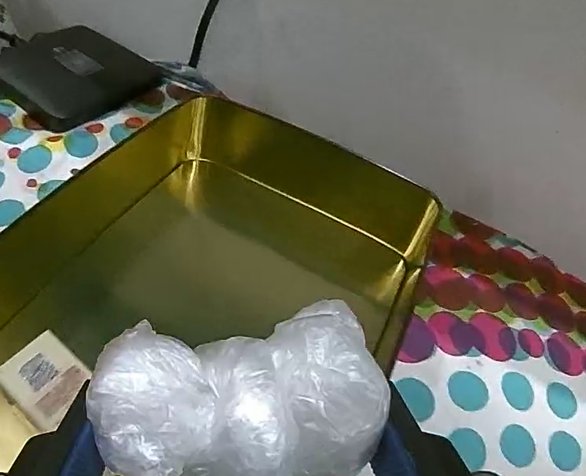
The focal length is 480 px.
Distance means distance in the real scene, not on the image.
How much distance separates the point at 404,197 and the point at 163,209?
0.435ft

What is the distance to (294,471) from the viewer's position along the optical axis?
0.311 feet

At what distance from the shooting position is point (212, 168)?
0.297m

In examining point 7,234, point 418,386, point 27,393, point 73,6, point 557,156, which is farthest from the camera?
point 73,6

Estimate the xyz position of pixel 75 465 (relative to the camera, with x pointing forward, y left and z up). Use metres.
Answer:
(0.077, 0.041, -0.043)

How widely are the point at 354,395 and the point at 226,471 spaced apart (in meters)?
0.031

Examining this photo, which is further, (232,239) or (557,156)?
(557,156)

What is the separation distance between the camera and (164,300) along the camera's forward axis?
8.80 inches

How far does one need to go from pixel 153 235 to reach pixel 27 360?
0.110m

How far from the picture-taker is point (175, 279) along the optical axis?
0.234 metres

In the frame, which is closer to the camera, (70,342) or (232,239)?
(70,342)

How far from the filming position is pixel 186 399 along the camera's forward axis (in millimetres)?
91

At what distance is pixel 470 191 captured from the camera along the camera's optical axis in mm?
335

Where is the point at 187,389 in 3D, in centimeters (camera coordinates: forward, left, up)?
(9.3, 2.1, -3.1)

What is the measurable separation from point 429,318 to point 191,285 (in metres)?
0.132

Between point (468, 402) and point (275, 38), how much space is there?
267 millimetres

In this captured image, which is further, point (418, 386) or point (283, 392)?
point (418, 386)

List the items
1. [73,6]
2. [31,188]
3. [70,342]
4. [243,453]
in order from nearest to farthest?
1. [243,453]
2. [70,342]
3. [31,188]
4. [73,6]

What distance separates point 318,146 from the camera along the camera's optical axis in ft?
0.870

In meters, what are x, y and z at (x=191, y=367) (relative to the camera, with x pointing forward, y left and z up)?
(0.098, 0.021, -0.027)

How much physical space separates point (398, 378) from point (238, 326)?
0.275 ft

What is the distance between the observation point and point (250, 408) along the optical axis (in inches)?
3.58

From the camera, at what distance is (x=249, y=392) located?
0.305 feet
